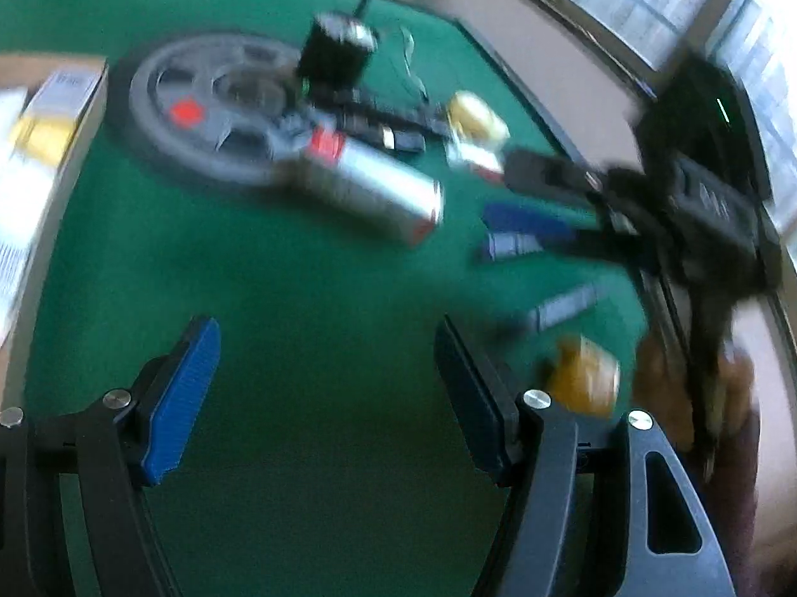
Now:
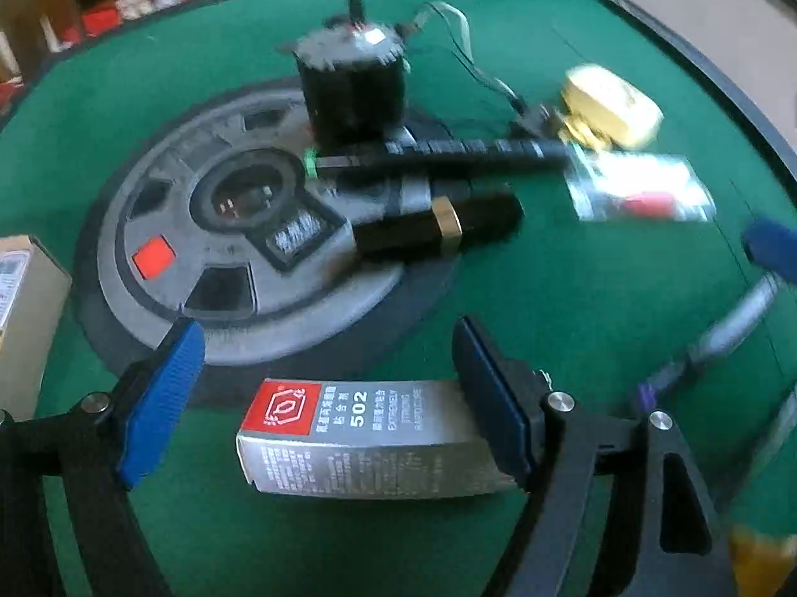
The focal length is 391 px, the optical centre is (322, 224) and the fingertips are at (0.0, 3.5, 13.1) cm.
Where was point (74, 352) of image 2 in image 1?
[111, 159]
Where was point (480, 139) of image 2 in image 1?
[398, 110]
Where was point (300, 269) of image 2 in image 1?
[296, 140]
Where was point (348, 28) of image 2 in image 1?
[347, 20]
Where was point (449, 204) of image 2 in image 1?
[391, 135]
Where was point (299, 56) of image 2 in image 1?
[320, 26]
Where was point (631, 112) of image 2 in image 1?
[490, 125]
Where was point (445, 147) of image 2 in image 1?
[383, 106]
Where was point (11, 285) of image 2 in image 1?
[79, 92]
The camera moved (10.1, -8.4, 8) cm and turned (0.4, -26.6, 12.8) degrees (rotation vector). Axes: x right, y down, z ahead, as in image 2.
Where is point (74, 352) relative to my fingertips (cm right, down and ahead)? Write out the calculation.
Same point in image 1: (111, 159)
Lens distortion: too large to triangulate
Depth by eye: about 16.1 cm
Right of the camera: about -12.6 cm
Down from the camera: about 6.5 cm
Offset = (right, down, depth) - fingertips = (-12.6, 6.5, 16.1) - (0.0, 3.5, 13.1) = (-12.6, 3.0, 3.0) cm
Between the fingers? no
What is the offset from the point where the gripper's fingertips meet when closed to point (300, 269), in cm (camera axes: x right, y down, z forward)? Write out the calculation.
Same point in image 1: (296, 140)
Lens distortion: small
Without the rotation = (296, 140) rotated by (-0.4, 26.6, -12.8) degrees = (465, 124)
Disparity in x = 465 - 300 = 165 px
Pixels from centre = 465 - 322 = 143 px
Depth = (focal length * move right - pixels from centre * move ahead) / disparity = (391 * 10.1 - 143 * 8) / 165 = (3949.1 - 1144) / 165 = 2805.1 / 165 = 17.0 cm
Right of the camera = (x - centre x) * depth / focal length = (300 - 322) * 17.0 / 391 = -1.0 cm
Down from the camera = (y - centre y) * depth / focal length = (269 - 224) * 17.0 / 391 = 2.0 cm
Offset = (right, down, depth) - fingertips = (-1.0, 2.0, 17.0) - (0.0, 3.5, 13.1) = (-1.0, -1.5, 3.9) cm
Between the fingers? no
